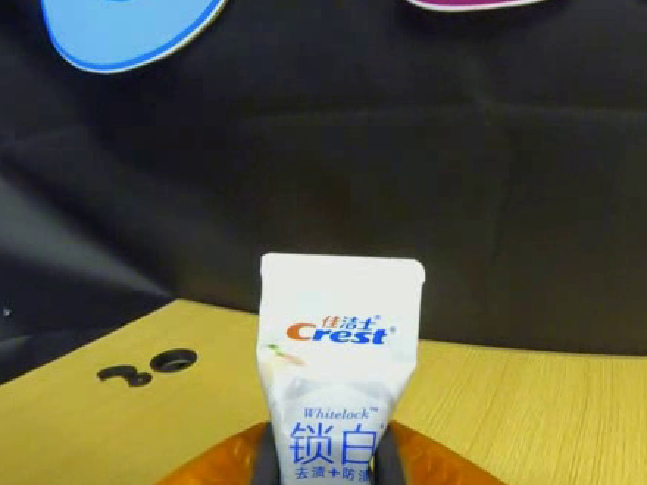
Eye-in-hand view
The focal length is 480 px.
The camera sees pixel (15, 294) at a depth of 24.7 inches.
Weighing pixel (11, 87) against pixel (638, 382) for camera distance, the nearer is pixel (638, 382).
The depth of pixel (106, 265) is 23.9 inches.
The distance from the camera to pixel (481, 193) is 12.9 inches.
